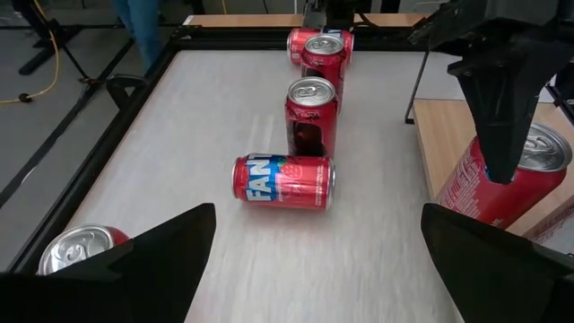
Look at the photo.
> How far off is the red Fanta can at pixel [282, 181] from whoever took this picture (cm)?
33.7cm.
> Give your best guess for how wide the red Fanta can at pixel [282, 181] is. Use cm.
6.3cm.
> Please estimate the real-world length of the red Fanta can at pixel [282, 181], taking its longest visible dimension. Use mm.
117mm.
